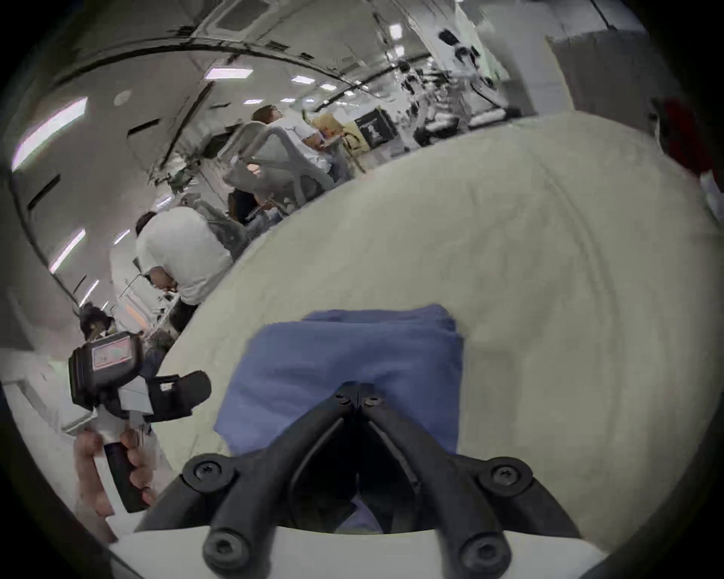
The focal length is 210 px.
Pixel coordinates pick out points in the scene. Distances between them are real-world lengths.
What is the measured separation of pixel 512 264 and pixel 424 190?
0.29 meters

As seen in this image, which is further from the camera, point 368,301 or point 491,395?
point 368,301

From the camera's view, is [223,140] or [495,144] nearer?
[495,144]

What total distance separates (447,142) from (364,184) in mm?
371

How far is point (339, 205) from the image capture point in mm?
664

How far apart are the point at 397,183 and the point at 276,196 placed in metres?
0.88

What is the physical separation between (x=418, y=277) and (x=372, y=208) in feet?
0.98

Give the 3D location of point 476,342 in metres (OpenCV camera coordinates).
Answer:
(0.086, 0.039, 0.145)

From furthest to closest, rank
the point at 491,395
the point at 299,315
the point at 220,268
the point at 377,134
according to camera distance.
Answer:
the point at 377,134 → the point at 220,268 → the point at 299,315 → the point at 491,395

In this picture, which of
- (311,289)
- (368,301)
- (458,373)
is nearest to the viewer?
(458,373)

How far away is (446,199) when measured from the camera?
1.072ft

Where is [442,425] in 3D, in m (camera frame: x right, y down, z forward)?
(0.049, 0.082, 0.108)

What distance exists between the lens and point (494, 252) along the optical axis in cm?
19.4

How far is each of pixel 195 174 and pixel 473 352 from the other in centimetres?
887.6

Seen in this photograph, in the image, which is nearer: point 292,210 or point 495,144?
point 495,144

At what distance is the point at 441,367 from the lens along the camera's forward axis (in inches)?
5.22

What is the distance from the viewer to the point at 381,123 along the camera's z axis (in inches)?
216.54

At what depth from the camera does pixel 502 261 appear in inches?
7.14

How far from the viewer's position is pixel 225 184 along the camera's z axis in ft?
19.57

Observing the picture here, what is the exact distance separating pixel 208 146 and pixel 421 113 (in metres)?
5.85

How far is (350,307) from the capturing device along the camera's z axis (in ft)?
0.84

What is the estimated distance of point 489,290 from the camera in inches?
6.66

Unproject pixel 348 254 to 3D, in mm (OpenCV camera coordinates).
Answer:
(-23, -61, 361)
